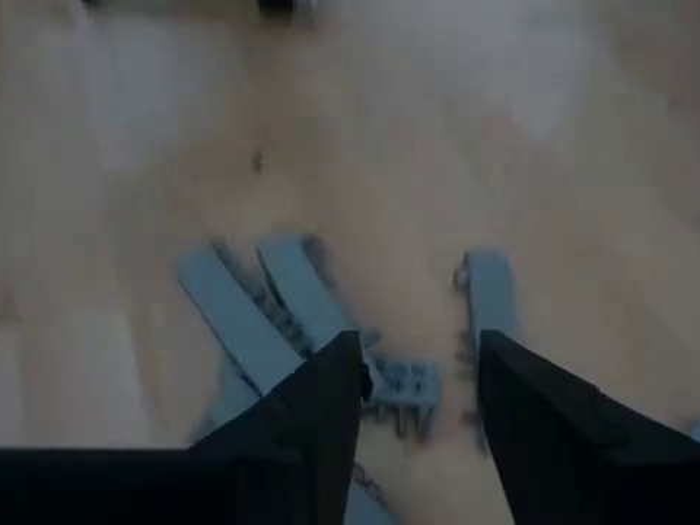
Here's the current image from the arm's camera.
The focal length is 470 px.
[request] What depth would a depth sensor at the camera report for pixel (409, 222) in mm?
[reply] 224
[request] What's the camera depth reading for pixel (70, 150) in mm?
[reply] 244
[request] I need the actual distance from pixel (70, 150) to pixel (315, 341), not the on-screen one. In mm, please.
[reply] 168
